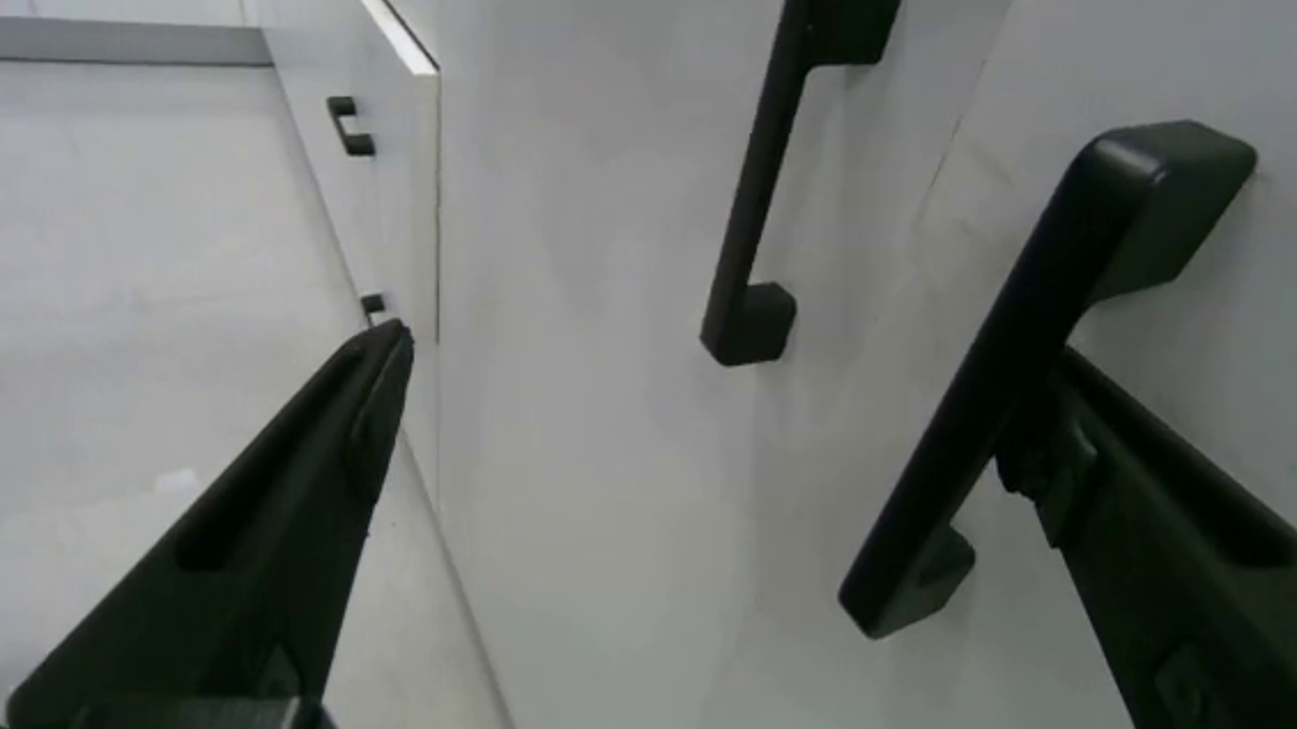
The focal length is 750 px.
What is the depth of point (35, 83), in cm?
151.7
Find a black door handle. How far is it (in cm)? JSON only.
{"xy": [1155, 175], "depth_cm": 8.9}
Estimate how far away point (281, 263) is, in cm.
114.5
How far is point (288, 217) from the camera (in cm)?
123.8
